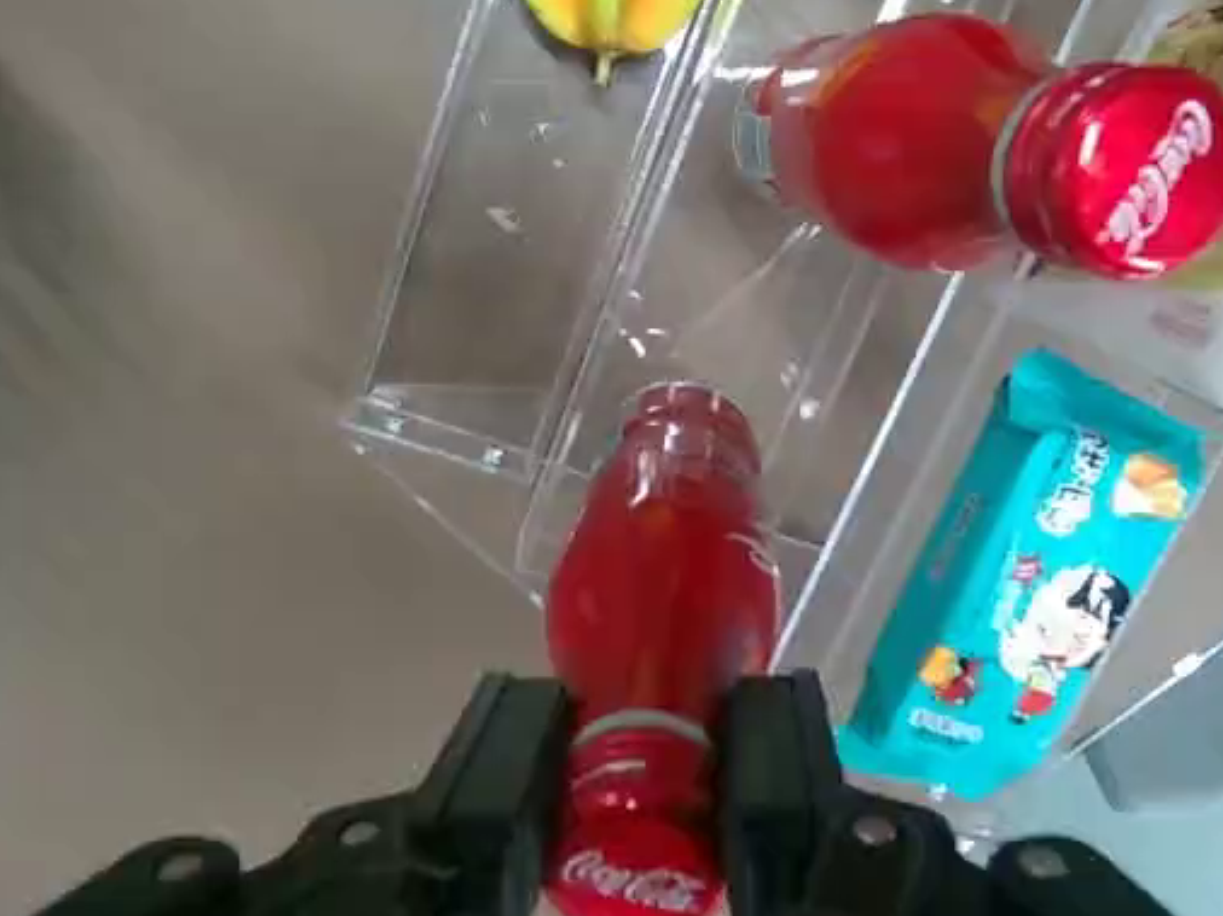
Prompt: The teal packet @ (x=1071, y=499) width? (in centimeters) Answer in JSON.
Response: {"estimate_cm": 5.1}

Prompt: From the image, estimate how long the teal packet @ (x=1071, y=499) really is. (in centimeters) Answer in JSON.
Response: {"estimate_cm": 11.3}

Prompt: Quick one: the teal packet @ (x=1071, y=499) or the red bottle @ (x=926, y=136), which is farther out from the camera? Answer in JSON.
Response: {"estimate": "teal packet"}

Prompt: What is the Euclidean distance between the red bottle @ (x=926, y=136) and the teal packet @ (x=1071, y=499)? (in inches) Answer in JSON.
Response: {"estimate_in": 4.0}

